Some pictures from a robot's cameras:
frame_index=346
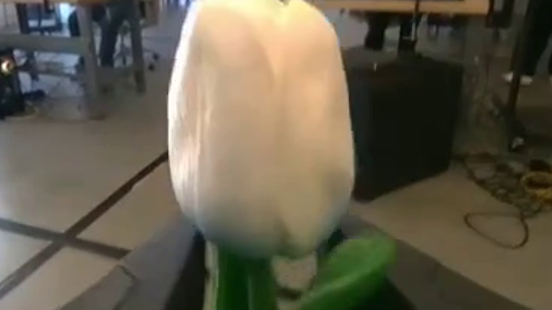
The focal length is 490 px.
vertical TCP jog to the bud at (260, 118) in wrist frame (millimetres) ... up: 32
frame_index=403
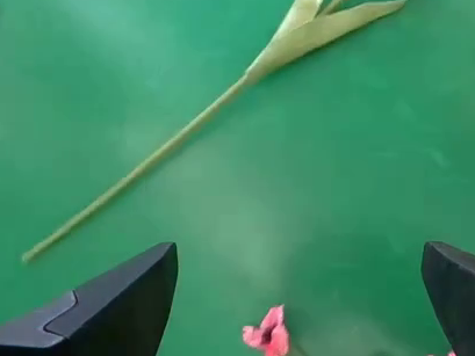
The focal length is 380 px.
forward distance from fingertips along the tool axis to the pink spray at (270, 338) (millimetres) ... 68
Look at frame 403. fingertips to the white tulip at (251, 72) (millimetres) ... 152
